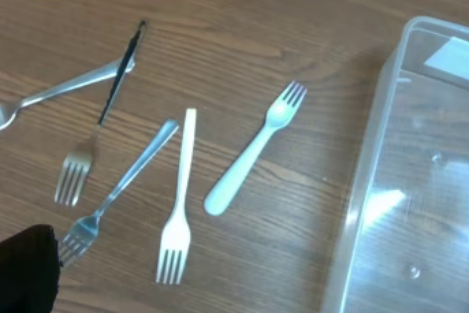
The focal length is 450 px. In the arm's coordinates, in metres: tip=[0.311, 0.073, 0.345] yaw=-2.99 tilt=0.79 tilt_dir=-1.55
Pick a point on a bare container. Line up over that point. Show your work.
Bare container: pixel (454, 213)
Spot straight below the gripper: (227, 241)
Gap right in the picture ≈ 0.234 m
Gap up in the picture ≈ 0.029 m
Picture right, in the arm's axes = (cos(yaw), sin(yaw)) = (cos(-2.99), sin(-2.99)) = (-0.989, -0.151)
Picture up, in the arm's axes = (-sin(yaw), cos(yaw)) = (0.151, -0.989)
Move = gap right × picture right + gap up × picture up = 0.234 × (-0.989, -0.151) + 0.029 × (0.151, -0.989) = (-0.227, -0.064) m
Goal = tip + move = (0.311, 0.073) + (-0.227, -0.064) = (0.084, 0.009) m
Distance to move = √((-0.227)² + (-0.064)²) = 0.236 m
Lined up to begin with (within 0.02 m)? 0.236 ≥ 0.02, so no
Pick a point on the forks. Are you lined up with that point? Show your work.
Forks: pixel (246, 152)
Spot straight below the gripper: (227, 241)
Gap right in the picture ≈ 0.016 m
Gap up in the picture ≈ 0.087 m
Picture right, in the arm's axes = (cos(yaw), sin(yaw)) = (cos(-2.99), sin(-2.99)) = (-0.989, -0.151)
Picture up, in the arm's axes = (-sin(yaw), cos(yaw)) = (0.151, -0.989)
Move = gap right × picture right + gap up × picture up = 0.016 × (-0.989, -0.151) + 0.087 × (0.151, -0.989) = (-0.003, -0.088) m
Goal = tip + move = (0.311, 0.073) + (-0.003, -0.088) = (0.308, -0.015) m
Distance to move = √((-0.003)² + (-0.088)²) = 0.088 m
Lined up (within 0.02 m)? 0.088 ≥ 0.02, so no
